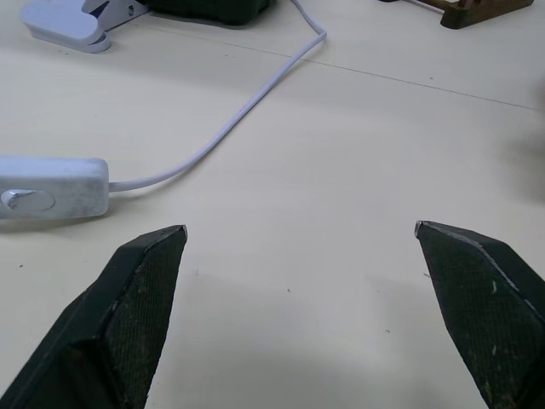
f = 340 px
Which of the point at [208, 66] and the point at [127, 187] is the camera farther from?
The point at [208, 66]
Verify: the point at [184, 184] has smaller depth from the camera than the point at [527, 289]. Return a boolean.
False
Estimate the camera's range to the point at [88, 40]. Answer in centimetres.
25.4cm
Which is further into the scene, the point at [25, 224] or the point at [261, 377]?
The point at [25, 224]
